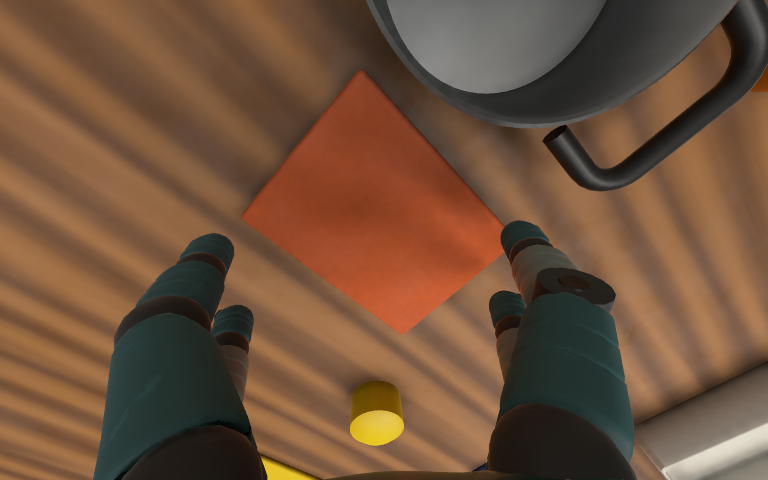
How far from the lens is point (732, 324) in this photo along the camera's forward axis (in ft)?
0.704

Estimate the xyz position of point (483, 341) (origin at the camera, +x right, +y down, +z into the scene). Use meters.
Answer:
(0.075, 0.077, 0.205)

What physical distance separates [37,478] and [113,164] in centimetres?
31.3

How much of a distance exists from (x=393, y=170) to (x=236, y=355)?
10.8cm

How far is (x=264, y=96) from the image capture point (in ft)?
0.426

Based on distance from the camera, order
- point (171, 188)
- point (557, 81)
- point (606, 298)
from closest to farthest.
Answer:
point (606, 298)
point (557, 81)
point (171, 188)

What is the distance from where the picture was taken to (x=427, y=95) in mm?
134

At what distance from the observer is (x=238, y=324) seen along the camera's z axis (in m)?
0.117

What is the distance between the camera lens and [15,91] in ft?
0.402

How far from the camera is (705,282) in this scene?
195 millimetres

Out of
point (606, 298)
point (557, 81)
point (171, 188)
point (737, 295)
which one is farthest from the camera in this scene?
point (737, 295)

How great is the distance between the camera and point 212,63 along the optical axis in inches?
4.85

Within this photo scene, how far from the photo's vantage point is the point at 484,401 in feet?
0.766

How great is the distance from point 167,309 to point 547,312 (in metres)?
0.090

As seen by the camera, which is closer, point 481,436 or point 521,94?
point 521,94

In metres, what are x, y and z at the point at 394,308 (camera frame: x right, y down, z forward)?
(0.007, 0.045, 0.179)

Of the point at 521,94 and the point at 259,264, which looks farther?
the point at 259,264

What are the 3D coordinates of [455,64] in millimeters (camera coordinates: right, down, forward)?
(33, -81, 125)

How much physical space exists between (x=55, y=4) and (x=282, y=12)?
9.1 centimetres

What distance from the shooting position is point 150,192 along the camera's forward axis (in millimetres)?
144

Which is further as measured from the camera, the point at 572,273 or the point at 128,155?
the point at 128,155

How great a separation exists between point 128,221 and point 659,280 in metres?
0.341

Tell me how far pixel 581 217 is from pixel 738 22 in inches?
3.75
